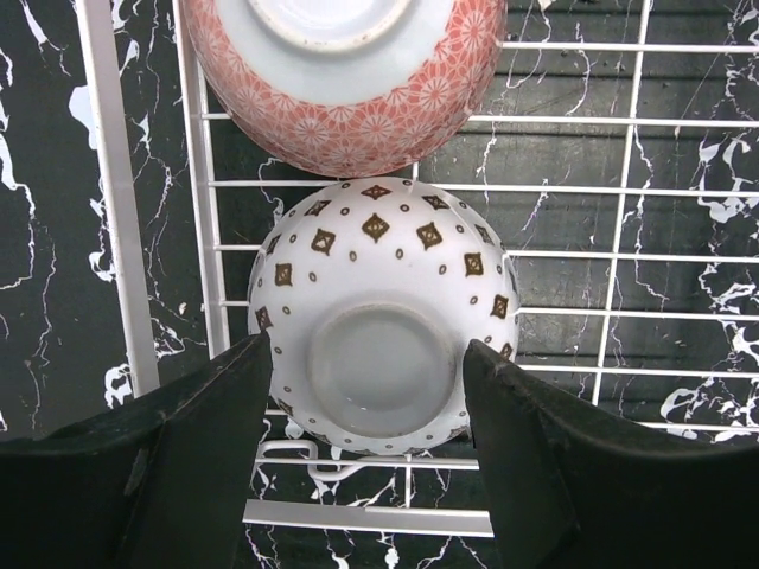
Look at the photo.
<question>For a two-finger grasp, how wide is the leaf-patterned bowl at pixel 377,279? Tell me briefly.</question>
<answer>Best guess: 9.7 cm.</answer>
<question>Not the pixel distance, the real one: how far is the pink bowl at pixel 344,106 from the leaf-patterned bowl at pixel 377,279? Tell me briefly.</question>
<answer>Roughly 5.4 cm.</answer>
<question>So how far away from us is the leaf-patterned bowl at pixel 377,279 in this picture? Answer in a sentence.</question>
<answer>Its depth is about 15.0 cm.</answer>
